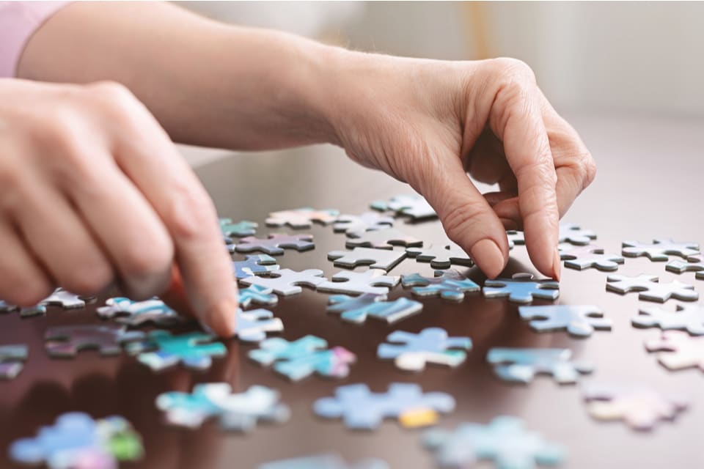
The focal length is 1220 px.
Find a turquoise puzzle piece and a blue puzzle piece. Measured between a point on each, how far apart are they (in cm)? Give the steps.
Turquoise puzzle piece: at (303, 357), depth ≈ 30.8 cm
Blue puzzle piece: at (380, 404), depth ≈ 28.3 cm
Gap in the image plane ≈ 2.1 cm
Depth gap = 30.8 - 28.3 = 2.5 cm
Total distance = √(gap in the image plane² + depth gap²) = √(2.1² + 2.5²) = 3.3 cm
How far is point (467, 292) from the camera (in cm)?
37.1
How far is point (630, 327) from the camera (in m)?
0.338
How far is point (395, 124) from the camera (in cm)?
42.4
